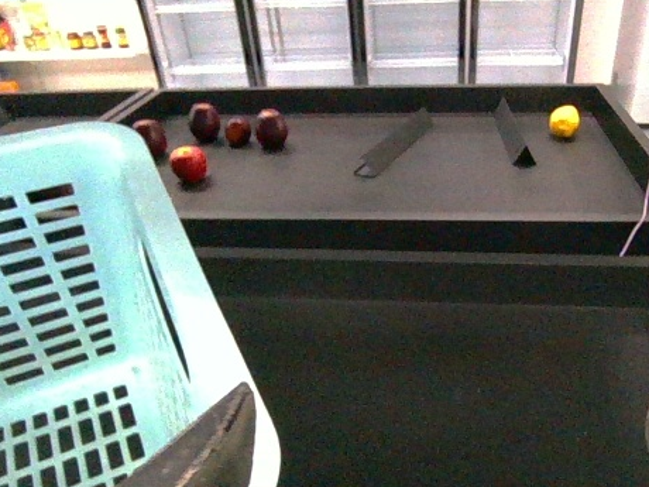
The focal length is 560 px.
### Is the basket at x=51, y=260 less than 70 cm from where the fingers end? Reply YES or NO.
YES.

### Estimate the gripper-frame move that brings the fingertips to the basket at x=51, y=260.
24.2 cm to the left / 10.3 cm down / 24.9 cm forward.

